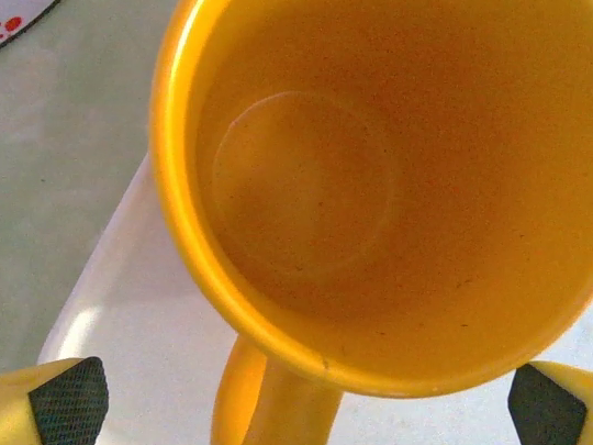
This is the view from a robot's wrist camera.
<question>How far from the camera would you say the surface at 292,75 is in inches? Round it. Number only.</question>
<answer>5</answer>
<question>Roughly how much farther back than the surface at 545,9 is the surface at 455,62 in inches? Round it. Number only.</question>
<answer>1</answer>
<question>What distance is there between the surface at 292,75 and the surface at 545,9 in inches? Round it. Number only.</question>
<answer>3</answer>
